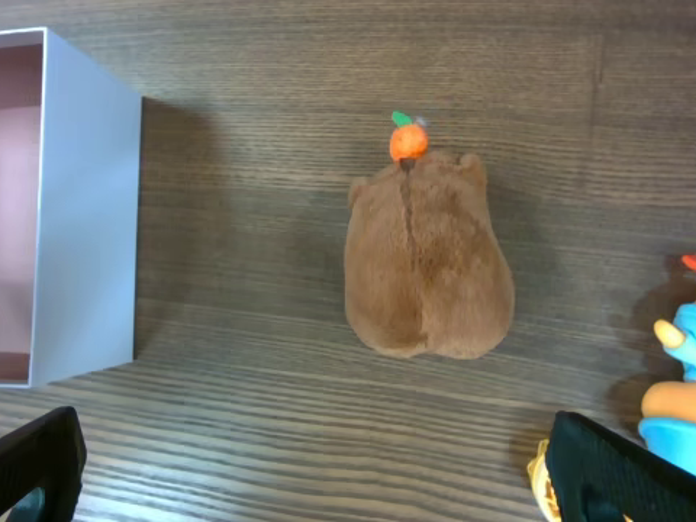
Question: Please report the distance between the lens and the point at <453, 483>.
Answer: around 11.3in

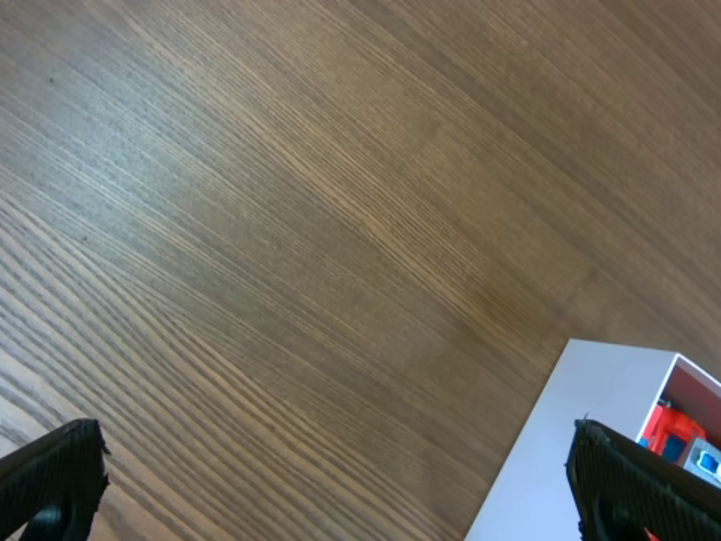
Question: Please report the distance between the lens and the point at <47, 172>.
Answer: around 11.1in

